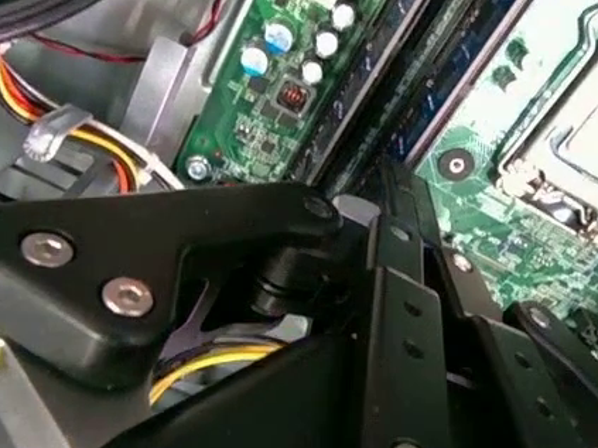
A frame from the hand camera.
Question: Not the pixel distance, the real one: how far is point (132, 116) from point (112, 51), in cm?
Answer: About 2.2 centimeters apart.

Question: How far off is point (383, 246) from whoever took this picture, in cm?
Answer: Somewhere near 11.5 centimeters.

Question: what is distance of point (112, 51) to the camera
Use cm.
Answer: Point (112, 51) sits about 18.7 centimeters away.

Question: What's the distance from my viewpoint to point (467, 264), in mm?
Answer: It's roughly 130 millimeters from the lens.

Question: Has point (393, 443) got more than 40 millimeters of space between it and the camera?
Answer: yes

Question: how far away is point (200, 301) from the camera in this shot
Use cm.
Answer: Point (200, 301) sits about 10.3 centimeters away.

